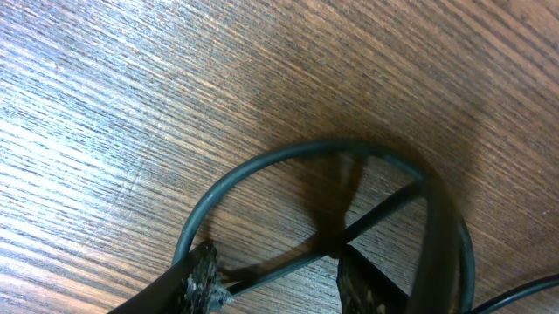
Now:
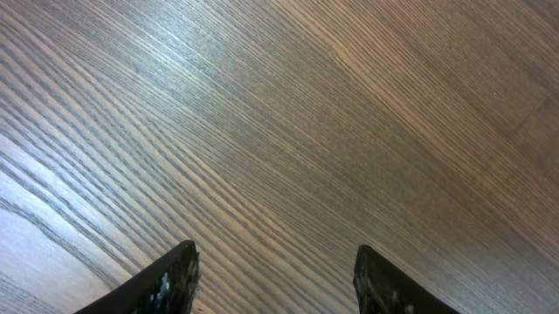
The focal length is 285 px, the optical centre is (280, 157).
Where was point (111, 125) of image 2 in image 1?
out of view
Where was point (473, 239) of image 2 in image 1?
[478, 175]
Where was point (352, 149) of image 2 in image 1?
out of view
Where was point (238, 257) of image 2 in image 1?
out of view
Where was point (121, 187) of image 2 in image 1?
out of view
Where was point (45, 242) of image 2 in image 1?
out of view
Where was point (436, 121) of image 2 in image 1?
out of view
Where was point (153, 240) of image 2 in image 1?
out of view
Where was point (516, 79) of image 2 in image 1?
out of view
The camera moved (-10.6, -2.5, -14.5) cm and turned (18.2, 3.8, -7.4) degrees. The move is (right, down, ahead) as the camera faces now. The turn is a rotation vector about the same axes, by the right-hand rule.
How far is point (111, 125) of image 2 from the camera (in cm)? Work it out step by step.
Match in image 1: out of view, so can't triangulate
Depth by eye ≈ 20.1 cm
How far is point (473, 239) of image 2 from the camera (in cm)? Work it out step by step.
Match in image 1: (478, 175)
Lens distortion: small
Without the rotation = (478, 175) rotated by (-18.2, -3.8, 7.4) degrees = (457, 294)
Disparity in y = 294 - 239 = 55 px
Pixels from centre = 294 - 157 = 137 px
Depth = (focal length × move down - pixels from centre × move ahead) / disparity = (285 × (-2.5) - 137 × (-14.5)) / 55 = (-712.5 - (-1986.5)) / 55 = 1274 / 55 = 23.2 cm
